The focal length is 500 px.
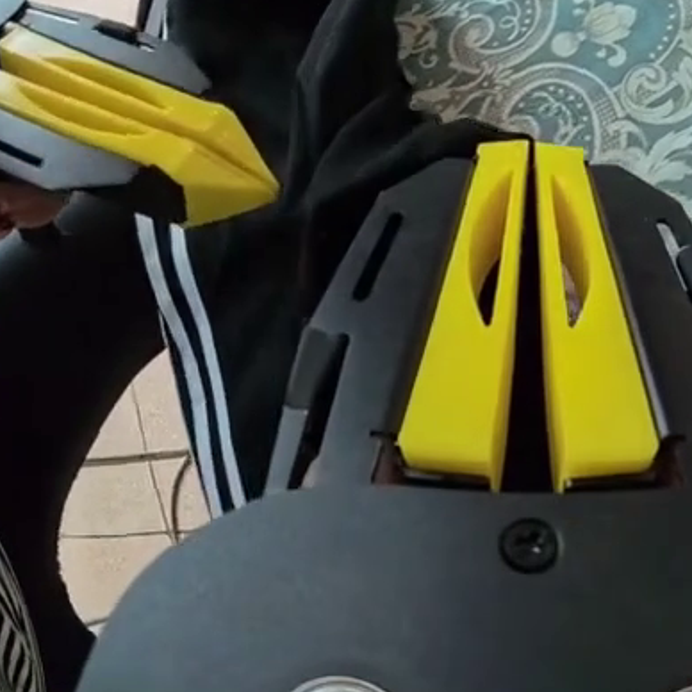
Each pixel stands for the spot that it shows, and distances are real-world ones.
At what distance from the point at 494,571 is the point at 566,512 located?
0.010 metres

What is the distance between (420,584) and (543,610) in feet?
0.043

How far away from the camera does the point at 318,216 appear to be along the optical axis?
321 mm

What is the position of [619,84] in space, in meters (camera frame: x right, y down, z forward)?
(0.180, -0.171, 0.269)

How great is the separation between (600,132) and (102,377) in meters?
0.495

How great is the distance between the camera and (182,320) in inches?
15.93

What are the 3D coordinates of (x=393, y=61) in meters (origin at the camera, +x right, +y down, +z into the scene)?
(0.025, -0.200, 0.322)

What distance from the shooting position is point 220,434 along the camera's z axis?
391mm

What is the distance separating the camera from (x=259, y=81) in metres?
0.369

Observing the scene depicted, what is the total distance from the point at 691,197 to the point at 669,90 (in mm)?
81

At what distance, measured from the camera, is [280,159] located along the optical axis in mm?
356

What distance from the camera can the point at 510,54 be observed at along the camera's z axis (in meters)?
0.308

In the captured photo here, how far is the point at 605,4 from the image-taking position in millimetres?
270

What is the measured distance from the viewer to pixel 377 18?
12.22 inches

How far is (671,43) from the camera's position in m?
0.248

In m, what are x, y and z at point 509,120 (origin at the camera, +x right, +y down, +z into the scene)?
(0.109, -0.154, 0.310)

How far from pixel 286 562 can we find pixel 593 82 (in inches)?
13.51
